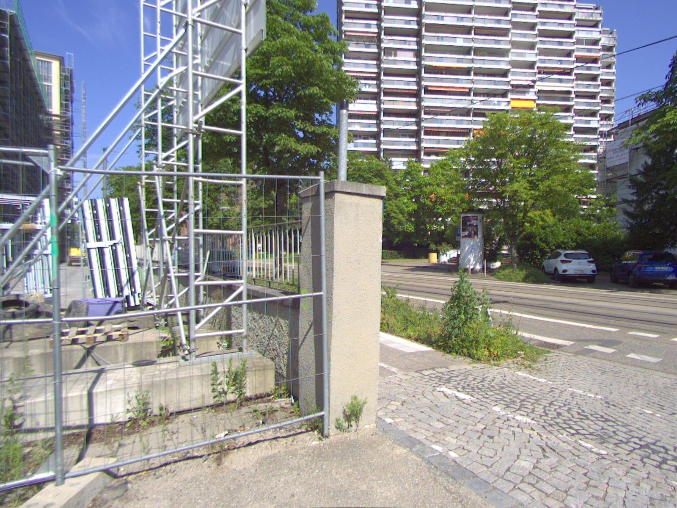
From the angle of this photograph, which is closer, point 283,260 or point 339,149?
point 339,149

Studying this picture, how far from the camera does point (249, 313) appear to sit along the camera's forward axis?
5031 millimetres

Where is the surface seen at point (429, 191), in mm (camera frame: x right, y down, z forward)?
(10332, -6798, 46718)

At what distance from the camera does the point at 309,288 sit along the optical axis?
11.4ft

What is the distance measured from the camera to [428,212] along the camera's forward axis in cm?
4863

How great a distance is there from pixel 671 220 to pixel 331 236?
24.7 metres

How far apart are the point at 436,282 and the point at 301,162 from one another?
761 cm

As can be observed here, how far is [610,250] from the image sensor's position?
968 inches

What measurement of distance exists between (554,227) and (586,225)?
90.6 inches

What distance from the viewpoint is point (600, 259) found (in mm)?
25018

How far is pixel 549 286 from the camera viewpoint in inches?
646

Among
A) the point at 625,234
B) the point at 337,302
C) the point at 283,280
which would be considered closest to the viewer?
the point at 337,302

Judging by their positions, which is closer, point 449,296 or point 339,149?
point 339,149

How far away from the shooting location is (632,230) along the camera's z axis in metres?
22.6

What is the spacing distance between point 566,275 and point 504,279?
528cm

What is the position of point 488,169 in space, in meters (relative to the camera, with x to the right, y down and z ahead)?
(10.37, -5.57, 28.26)

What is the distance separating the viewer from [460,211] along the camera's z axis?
28079 millimetres

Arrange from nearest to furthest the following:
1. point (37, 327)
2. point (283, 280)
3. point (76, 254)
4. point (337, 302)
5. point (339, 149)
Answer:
point (337, 302) → point (339, 149) → point (283, 280) → point (37, 327) → point (76, 254)

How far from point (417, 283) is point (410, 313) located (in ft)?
31.1

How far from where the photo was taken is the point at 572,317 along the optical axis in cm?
955

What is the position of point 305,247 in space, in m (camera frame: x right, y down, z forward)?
(-0.28, -0.06, 3.54)

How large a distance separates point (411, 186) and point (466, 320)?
44549 mm

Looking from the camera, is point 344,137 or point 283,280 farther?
point 283,280
